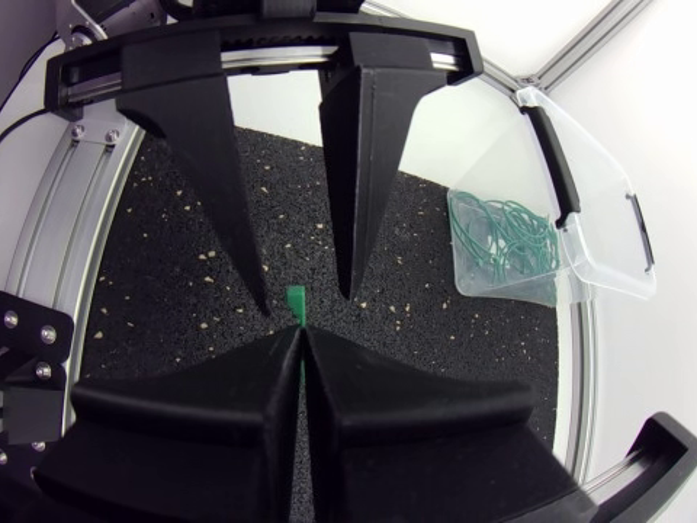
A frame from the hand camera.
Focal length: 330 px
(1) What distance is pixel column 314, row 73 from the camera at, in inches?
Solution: 15.6 inches
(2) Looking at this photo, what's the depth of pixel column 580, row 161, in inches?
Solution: 13.5 inches
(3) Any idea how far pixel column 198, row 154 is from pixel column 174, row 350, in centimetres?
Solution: 20.8 centimetres
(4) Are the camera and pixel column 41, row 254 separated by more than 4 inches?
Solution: yes
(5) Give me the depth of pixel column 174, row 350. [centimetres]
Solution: 23.0 centimetres
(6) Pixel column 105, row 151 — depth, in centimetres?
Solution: 22.3 centimetres
